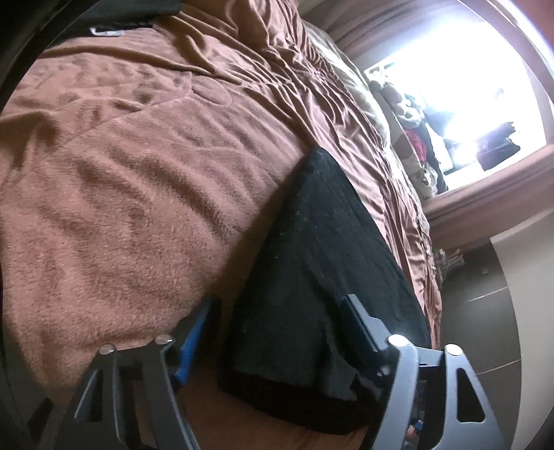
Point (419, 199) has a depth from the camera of 152 centimeters.
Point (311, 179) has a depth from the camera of 19 centimeters.
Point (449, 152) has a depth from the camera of 164 centimeters.
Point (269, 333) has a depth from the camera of 9 centimeters.
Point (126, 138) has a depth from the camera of 10 centimeters.
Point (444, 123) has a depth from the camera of 132 centimeters.
